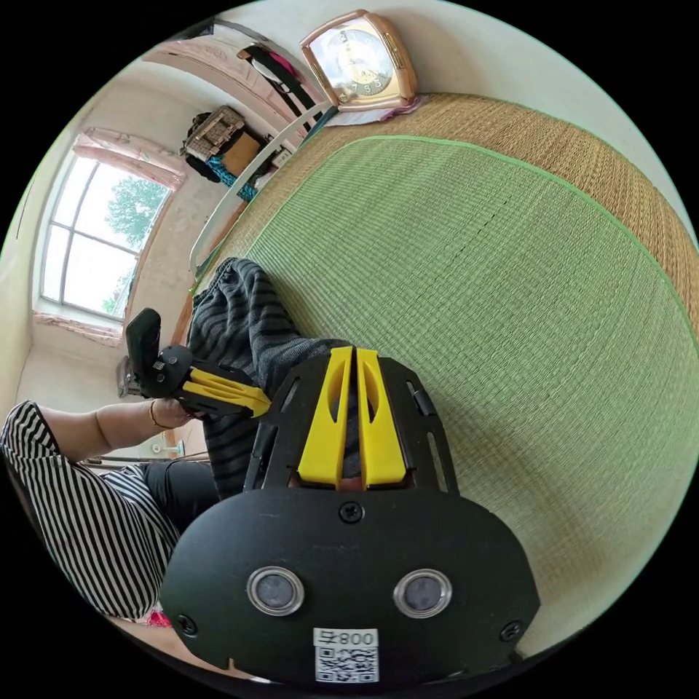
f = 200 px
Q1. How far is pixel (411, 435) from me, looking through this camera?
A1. 71 millimetres

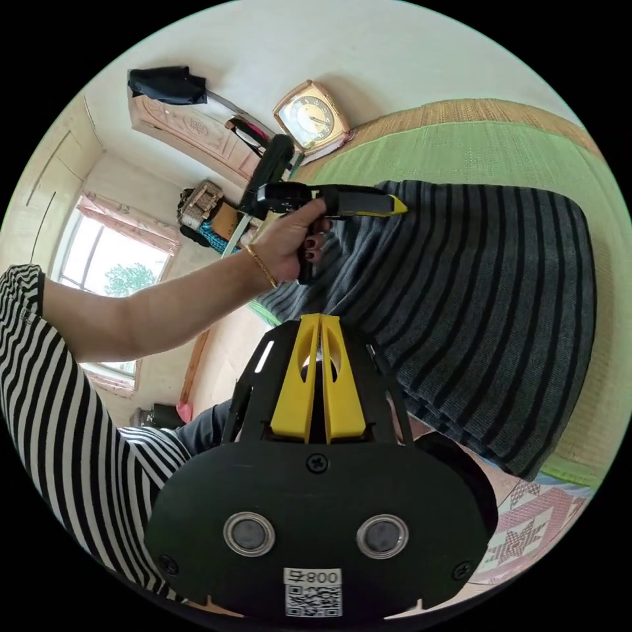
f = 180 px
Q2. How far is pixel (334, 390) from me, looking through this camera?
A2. 73 millimetres

